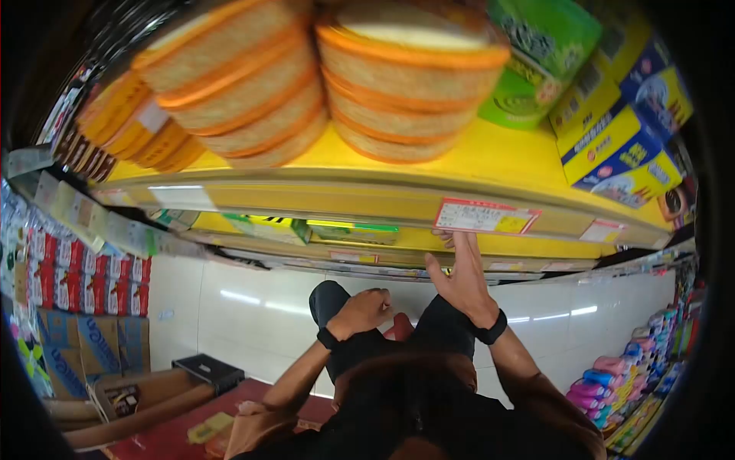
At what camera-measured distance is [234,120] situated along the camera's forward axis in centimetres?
10.5

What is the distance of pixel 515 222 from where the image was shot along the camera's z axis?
0.169 m

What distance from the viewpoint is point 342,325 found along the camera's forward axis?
0.389 metres

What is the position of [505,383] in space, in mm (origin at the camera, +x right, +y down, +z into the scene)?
(264, 273, 276)

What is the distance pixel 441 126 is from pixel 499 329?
0.322 meters

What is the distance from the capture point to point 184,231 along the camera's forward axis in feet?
1.511

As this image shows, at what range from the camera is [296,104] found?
125mm

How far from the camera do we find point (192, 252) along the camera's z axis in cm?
46.6

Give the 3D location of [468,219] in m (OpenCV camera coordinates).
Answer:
(0.093, -0.005, 0.176)

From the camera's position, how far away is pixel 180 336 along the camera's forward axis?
3.277 ft

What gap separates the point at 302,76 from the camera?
0.110m

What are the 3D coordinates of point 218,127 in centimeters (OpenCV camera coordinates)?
(-7.4, -5.4, 10.5)

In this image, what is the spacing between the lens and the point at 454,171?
0.158 meters

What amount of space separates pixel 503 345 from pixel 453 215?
263mm

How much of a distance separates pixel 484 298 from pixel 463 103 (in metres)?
0.298

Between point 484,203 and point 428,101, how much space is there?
0.326 feet
